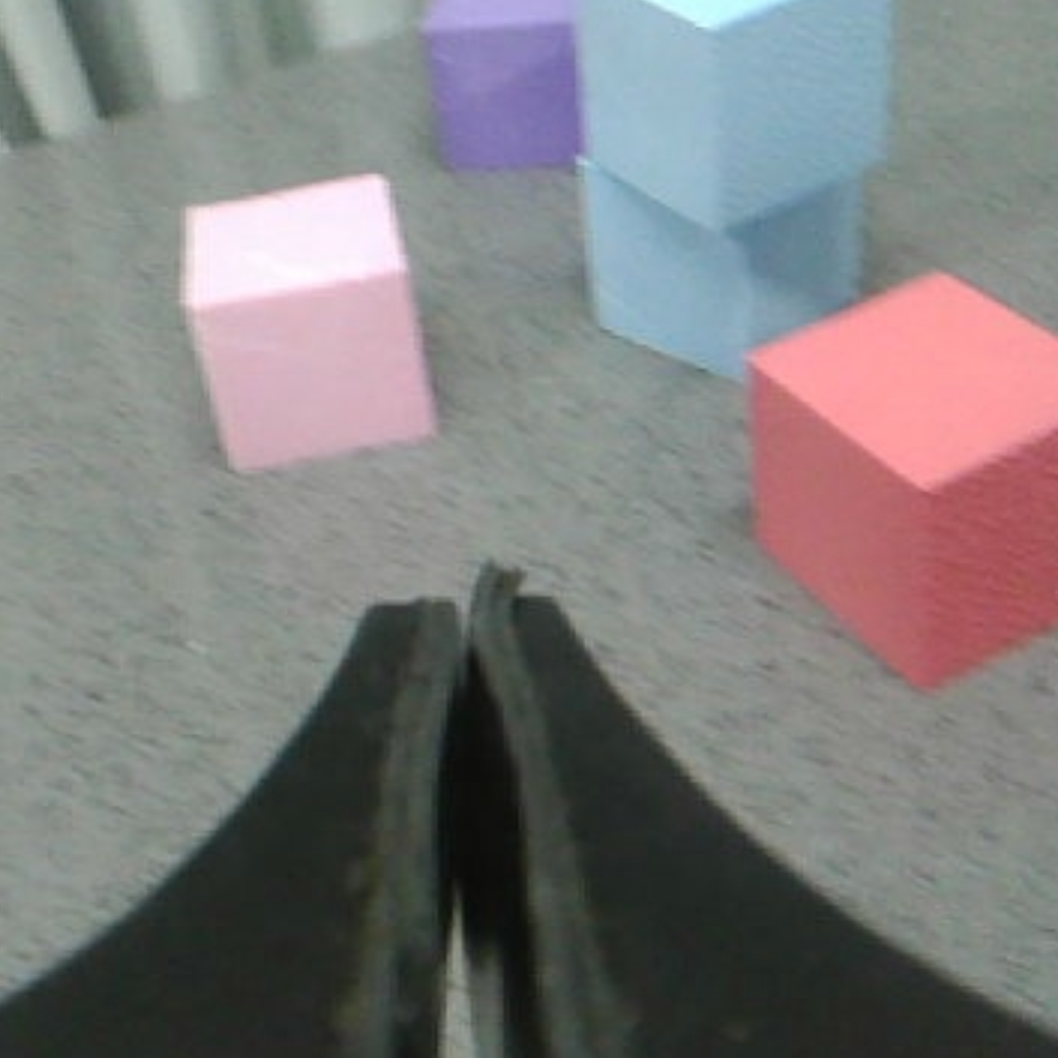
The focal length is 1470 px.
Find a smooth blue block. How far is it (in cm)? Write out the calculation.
Location: (732, 34)
Endpoints: (582, 68), (888, 68)
Size in the image = 888 − 582 = 306 px
Real size ≈ 8.2 cm
Depth = focal length × real size ÷ size in the image = 1470 × 8.2 ÷ 306 = 39.4 cm
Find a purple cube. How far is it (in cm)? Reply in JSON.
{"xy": [499, 25], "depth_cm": 54.2}
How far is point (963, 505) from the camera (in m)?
0.309
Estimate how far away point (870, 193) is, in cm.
52.2
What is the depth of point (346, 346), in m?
0.417
